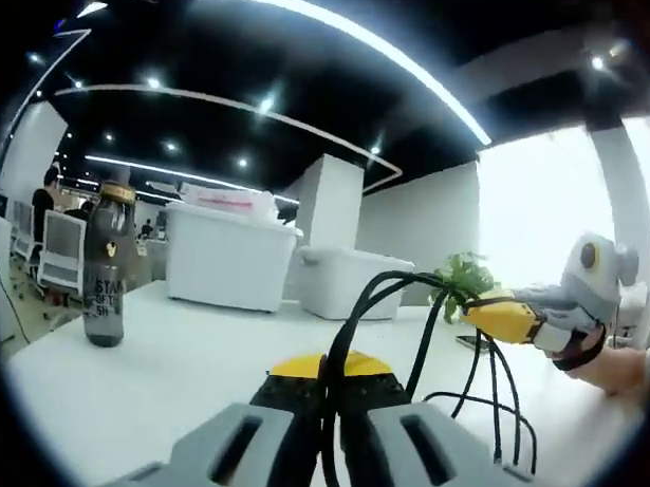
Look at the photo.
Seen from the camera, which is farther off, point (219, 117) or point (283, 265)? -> point (219, 117)
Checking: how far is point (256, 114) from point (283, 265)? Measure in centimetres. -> 284
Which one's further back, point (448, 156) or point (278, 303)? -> point (448, 156)
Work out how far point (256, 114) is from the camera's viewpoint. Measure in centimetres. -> 264
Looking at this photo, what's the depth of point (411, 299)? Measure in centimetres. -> 288
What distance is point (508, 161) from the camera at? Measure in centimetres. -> 196
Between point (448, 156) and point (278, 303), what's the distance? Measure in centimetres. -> 325
